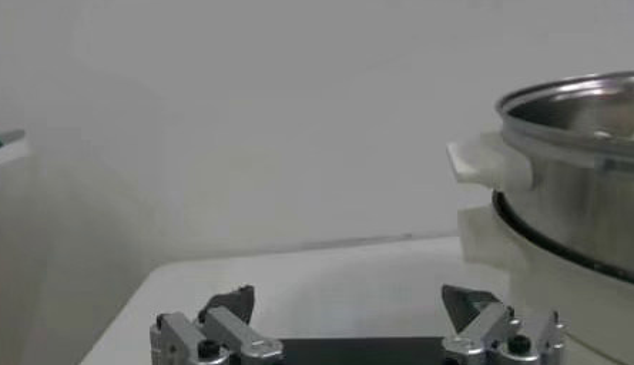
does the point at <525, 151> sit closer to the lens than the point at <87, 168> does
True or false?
true
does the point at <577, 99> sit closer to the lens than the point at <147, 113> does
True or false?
true
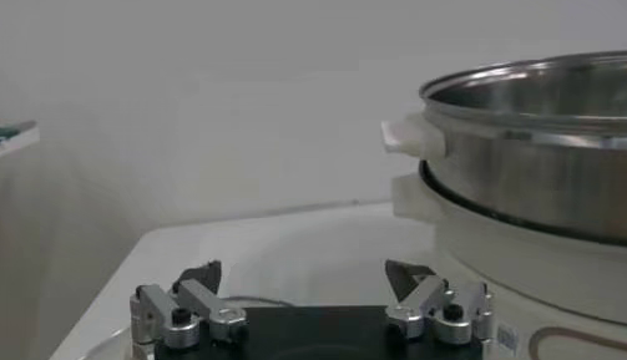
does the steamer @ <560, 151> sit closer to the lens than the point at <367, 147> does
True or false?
true
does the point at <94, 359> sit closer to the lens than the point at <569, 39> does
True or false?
true
